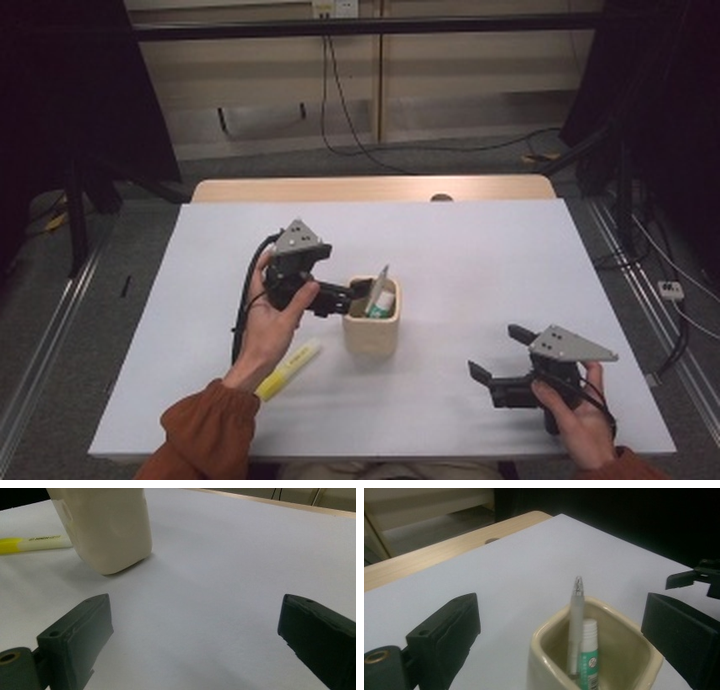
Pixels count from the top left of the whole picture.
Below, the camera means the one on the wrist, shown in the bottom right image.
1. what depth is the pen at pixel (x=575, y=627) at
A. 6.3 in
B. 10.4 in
A
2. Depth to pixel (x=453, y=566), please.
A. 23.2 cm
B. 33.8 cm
B
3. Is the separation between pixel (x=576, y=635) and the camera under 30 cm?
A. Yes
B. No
A
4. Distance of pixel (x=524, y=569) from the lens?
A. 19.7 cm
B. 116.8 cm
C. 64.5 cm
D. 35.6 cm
D
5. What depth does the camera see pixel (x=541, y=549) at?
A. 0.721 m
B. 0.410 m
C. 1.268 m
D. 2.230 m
B
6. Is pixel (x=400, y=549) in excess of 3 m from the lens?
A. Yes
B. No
B
